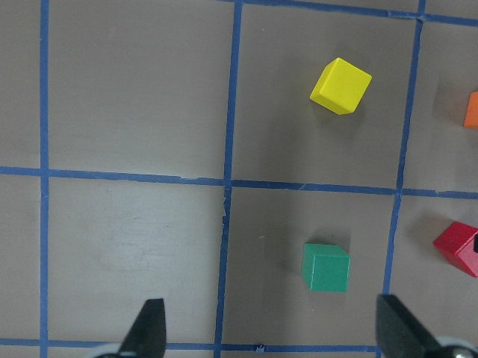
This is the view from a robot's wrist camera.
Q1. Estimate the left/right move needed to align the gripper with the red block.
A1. Right: 10.8 in

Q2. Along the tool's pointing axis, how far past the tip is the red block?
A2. 11.9 in

